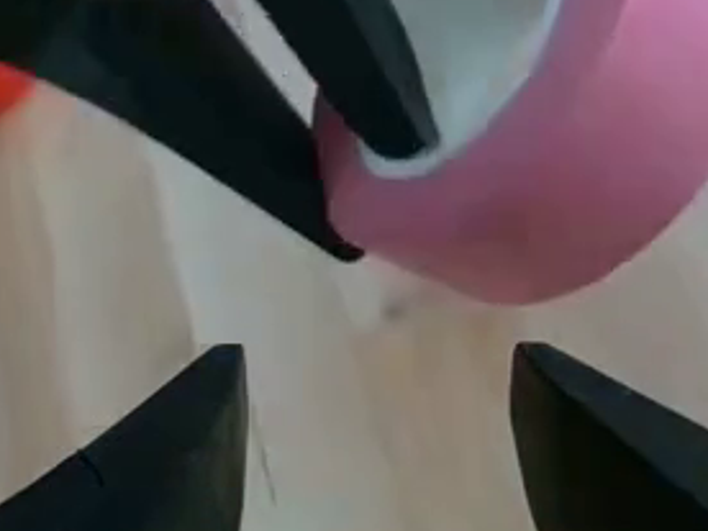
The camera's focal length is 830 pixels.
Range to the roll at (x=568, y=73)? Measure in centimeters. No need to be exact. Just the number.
10
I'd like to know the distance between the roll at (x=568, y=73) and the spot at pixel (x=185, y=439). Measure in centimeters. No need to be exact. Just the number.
6
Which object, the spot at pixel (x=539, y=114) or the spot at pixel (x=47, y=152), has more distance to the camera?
spot at pixel (x=47, y=152)
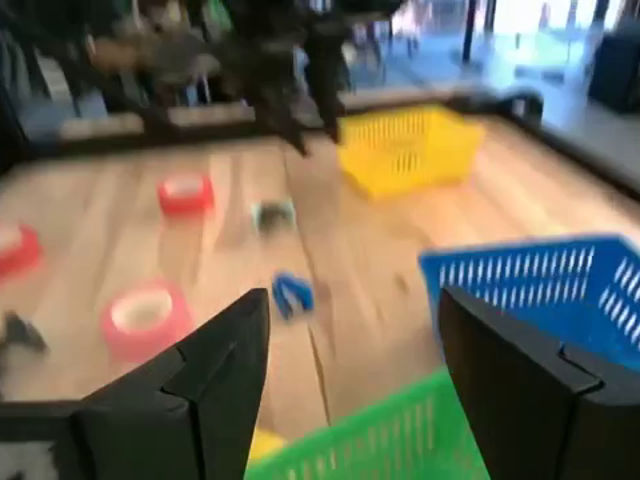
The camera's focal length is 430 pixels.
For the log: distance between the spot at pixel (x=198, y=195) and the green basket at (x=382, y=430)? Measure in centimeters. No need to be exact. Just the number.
34
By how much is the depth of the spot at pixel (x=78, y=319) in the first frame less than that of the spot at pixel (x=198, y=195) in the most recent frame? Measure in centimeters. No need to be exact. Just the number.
21
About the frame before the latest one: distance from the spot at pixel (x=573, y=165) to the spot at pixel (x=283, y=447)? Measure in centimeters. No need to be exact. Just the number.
14
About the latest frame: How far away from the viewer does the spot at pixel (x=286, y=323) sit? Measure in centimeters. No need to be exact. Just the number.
33
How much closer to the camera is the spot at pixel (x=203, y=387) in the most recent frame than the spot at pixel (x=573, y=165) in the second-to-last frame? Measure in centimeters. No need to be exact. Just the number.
4
